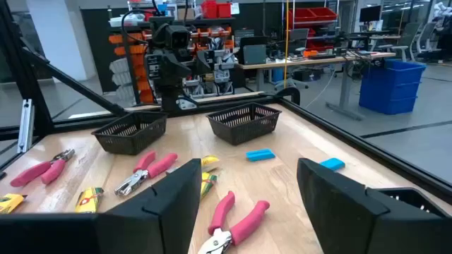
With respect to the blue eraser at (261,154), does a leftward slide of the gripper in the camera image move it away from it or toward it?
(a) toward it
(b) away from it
b
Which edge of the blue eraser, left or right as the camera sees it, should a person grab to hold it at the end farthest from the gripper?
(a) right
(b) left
a
